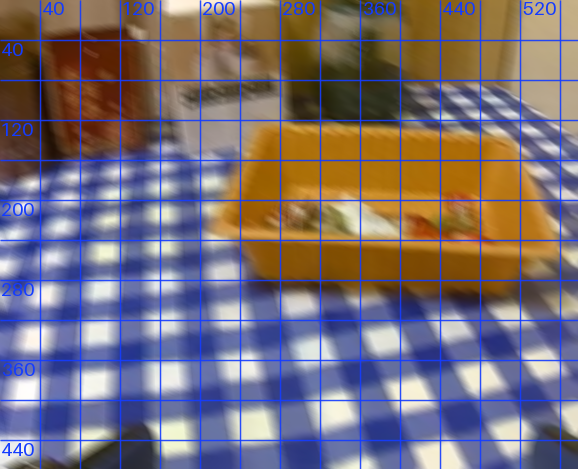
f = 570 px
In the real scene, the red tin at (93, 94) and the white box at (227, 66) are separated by 7 in, point to point.
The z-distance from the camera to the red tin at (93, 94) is 26 in.
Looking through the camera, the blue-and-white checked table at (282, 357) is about 16 in away.
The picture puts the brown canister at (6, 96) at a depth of 24 in.
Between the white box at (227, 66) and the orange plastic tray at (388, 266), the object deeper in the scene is the white box.
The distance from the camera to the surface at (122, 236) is 22 in.
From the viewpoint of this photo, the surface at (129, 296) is 19 in away.
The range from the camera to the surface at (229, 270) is 20 in.
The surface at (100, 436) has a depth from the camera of 14 in.
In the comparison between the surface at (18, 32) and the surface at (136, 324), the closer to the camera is the surface at (136, 324).
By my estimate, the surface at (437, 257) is 17 in from the camera.
